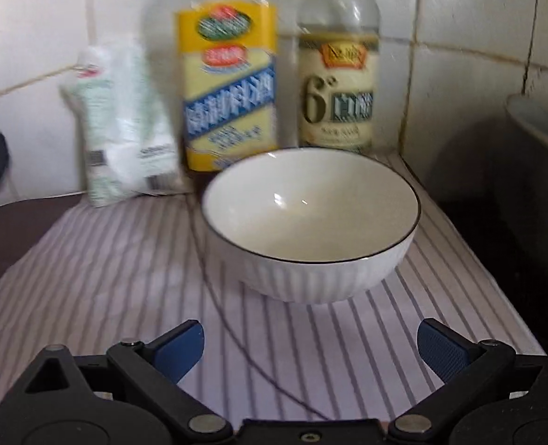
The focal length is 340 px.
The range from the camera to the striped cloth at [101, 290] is 21.7 centimeters.
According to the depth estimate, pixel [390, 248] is 14.4 centimeters from the camera.
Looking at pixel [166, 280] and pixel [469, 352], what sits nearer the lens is pixel [469, 352].
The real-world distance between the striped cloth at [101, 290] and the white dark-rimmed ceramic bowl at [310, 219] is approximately 15.2 centimeters.
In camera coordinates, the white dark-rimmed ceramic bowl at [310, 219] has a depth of 22.4 centimeters.
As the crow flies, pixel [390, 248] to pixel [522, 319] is 12.4 centimeters.
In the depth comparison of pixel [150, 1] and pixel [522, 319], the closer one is pixel [522, 319].
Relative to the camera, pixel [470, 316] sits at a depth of 18.4 centimeters.
